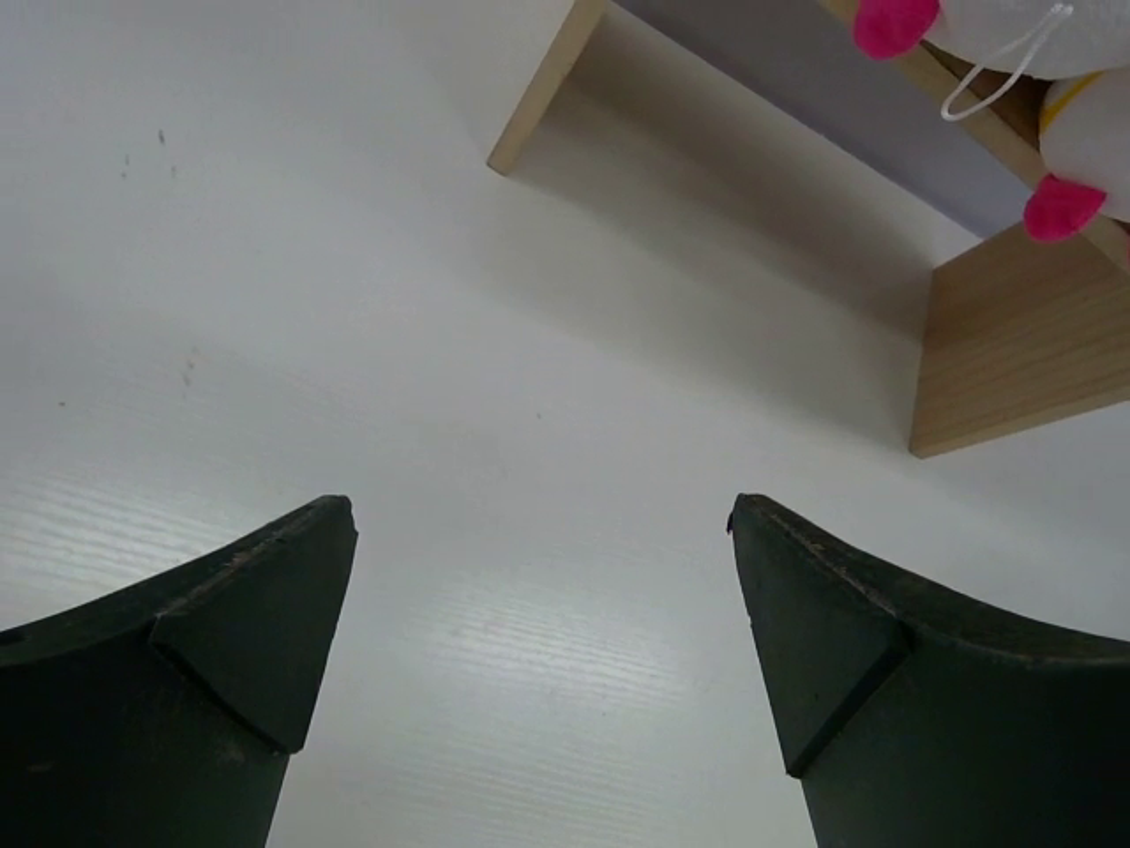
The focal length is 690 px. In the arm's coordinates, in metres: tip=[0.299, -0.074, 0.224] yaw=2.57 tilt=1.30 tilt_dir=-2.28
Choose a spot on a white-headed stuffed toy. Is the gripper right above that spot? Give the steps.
White-headed stuffed toy: at (1084, 119)
Spot straight below the gripper: (360, 617)
Offset right in the image ≈ 0.220 m
Offset up in the image ≈ 0.178 m
Image right, in the arm's axes = (cos(yaw), sin(yaw)) = (cos(2.57), sin(2.57)) = (-0.841, 0.541)
Image up, in the arm's axes = (-sin(yaw), cos(yaw)) = (-0.541, -0.841)
Move = offset right · image right + offset up · image up = 0.220 · (-0.841, 0.541) + 0.178 · (-0.541, -0.841) = (-0.281, -0.031) m
Goal = tip + move = (0.299, -0.074) + (-0.281, -0.031) = (0.018, -0.105) m
Length of the move = √((-0.281)² + (-0.031)²) = 0.283 m
Lined up (within 0.02 m)? 0.283 ≥ 0.02, so no
